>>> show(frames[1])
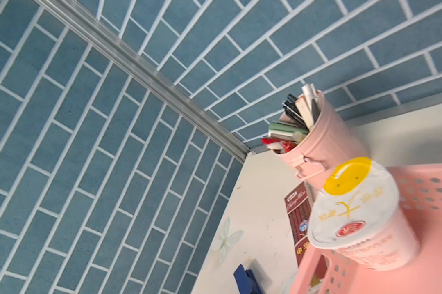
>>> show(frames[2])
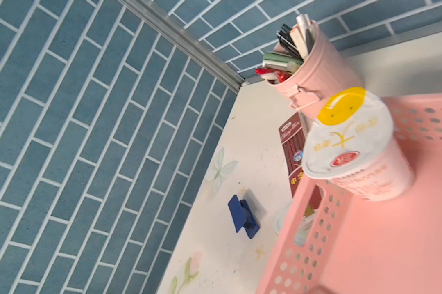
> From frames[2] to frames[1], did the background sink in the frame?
yes
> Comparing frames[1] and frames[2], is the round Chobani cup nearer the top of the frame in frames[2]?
yes
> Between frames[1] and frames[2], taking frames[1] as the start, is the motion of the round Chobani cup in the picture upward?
yes
